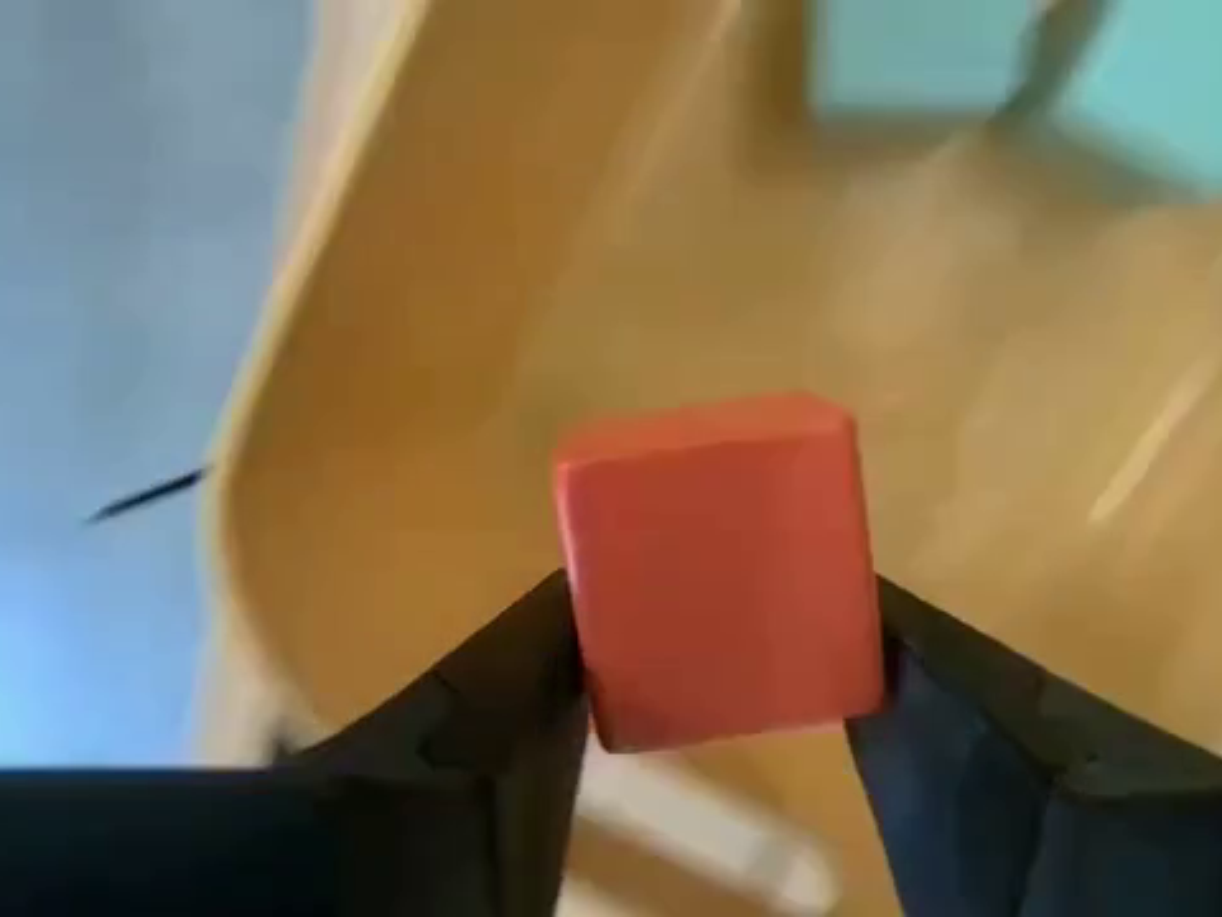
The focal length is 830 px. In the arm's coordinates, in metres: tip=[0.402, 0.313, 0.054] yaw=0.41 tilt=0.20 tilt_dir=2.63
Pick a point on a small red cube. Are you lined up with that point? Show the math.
Small red cube: at (721, 566)
Where the gripper would land: (720, 609)
Offset right in the picture ≈ 0.001 m
Offset up in the picture ≈ 0.015 m
Picture right, in the arm's axes = (cos(yaw), sin(yaw)) = (cos(0.41), sin(0.41)) = (0.917, 0.399)
Picture up, in the arm's axes = (-sin(yaw), cos(yaw)) = (-0.399, 0.917)
Move = offset right × picture right + offset up × picture up = 0.001 × (0.917, 0.399) + 0.015 × (-0.399, 0.917) = (-0.005, 0.014) m
Goal = tip + move = (0.402, 0.313) + (-0.005, 0.014) = (0.397, 0.327) m
Length of the move = √((-0.005)² + 0.014²) = 0.015 m
Lined up (within 0.02 m)? 0.015 < 0.02, so yes
